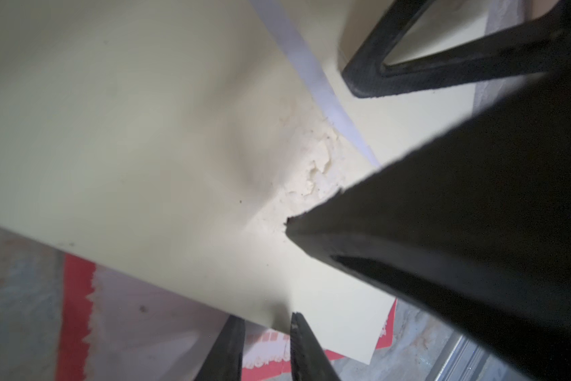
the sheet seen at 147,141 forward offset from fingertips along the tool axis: 7mm
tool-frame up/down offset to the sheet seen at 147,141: 70mm up
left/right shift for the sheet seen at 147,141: 36mm left
